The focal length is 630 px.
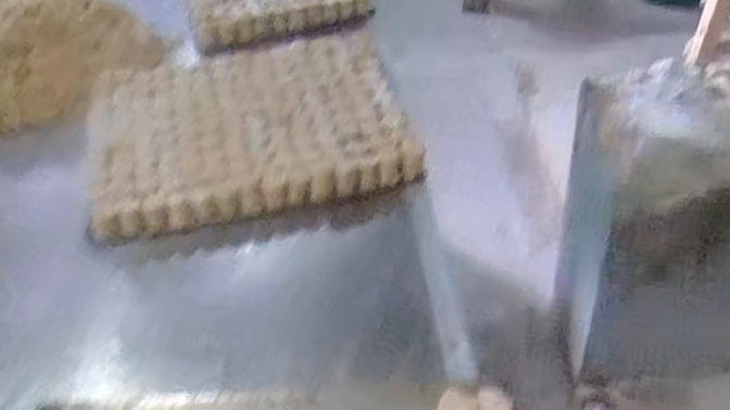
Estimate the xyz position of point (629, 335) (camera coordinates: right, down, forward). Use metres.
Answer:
(0.591, 0.293, 1.397)

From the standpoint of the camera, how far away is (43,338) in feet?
2.278

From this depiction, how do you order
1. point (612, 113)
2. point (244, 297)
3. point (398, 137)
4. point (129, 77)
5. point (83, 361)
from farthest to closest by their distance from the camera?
point (612, 113) > point (129, 77) > point (398, 137) > point (244, 297) > point (83, 361)

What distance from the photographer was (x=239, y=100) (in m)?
0.910

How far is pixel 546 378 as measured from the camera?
1.495 m

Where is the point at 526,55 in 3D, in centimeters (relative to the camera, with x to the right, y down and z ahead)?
(67.6, -62.6, 262.1)

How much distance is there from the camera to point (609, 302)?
1.341 meters

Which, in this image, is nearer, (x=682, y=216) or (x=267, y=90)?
(x=267, y=90)

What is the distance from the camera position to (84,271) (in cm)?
74.5

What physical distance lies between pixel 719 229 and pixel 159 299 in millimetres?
989

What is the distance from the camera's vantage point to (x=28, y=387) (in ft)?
2.161

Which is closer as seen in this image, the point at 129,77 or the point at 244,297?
the point at 244,297

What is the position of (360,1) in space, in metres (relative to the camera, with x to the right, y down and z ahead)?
(-0.009, -0.380, 1.166)

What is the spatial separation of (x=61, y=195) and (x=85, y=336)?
273mm

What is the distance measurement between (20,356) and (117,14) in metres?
0.648

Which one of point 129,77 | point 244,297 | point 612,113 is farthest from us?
point 612,113

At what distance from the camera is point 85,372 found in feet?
2.217

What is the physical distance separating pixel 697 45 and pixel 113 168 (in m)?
1.484

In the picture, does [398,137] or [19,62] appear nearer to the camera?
[398,137]

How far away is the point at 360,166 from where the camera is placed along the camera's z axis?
82.2 cm

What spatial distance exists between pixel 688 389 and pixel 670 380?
0.156ft

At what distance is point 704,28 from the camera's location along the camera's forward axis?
160.3cm

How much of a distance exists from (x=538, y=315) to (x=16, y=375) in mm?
1147
